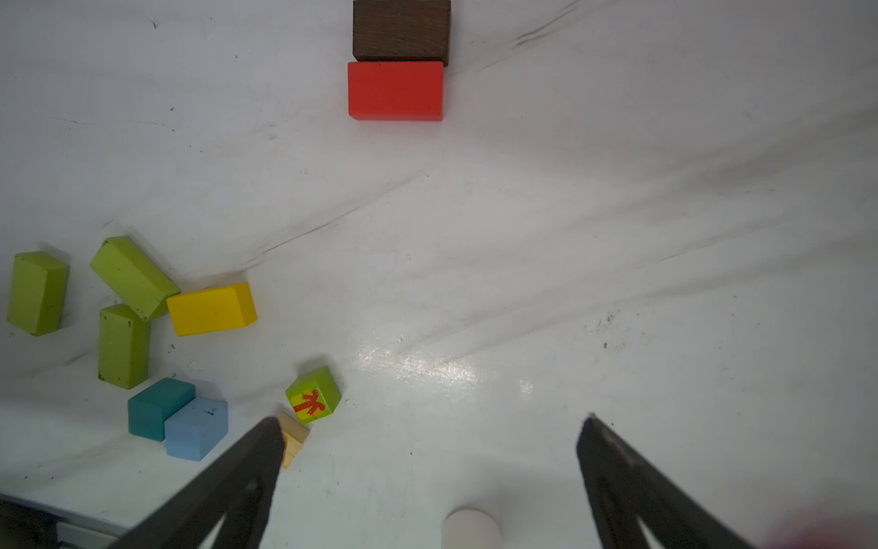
To be in the horizontal centre of the wrist-camera image, the lime-green block at 123,347 would need to be nudged to the right.
Relative to the yellow block at 215,309, the brown block at 400,29 is on the right in the image.
Decreasing the gripper's distance from the red block at 394,90 requires a lateral move to the left.
Toward the lime-green block at 123,347, the red block at 394,90 must move in the image in this vertical direction: down.
In image terms, the vertical direction the brown block at 400,29 must move to reach the lime-green block at 123,347 is down.
Looking at the image, the red block at 394,90 is positioned relative to the yellow block at 215,309 in this vertical direction: up.
